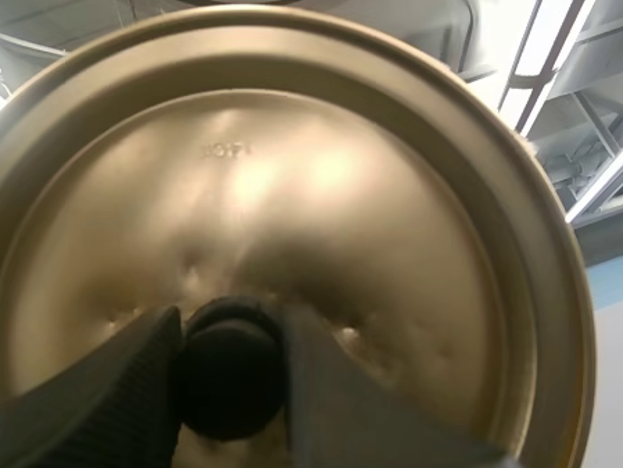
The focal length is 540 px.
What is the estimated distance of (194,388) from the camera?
0.12 m

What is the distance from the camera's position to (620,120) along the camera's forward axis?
14.098ft

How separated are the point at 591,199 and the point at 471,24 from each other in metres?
3.04

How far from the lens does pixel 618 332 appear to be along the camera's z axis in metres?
0.51

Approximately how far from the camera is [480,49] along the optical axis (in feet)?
6.95

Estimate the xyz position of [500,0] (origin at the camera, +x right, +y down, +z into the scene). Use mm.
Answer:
(685, -848, 1926)

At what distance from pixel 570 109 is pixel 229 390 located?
4720mm

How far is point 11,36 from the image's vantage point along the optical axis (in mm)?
1867

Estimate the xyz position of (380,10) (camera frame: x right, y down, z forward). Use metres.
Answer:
(0.254, -0.820, 1.940)

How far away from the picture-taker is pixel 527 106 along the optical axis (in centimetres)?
233.5

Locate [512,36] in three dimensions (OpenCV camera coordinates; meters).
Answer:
(0.795, -0.781, 2.108)

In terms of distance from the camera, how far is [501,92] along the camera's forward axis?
2314mm

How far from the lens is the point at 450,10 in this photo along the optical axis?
75.93 inches

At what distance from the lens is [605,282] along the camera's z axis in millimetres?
4848

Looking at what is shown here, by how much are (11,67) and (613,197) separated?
15.528 ft
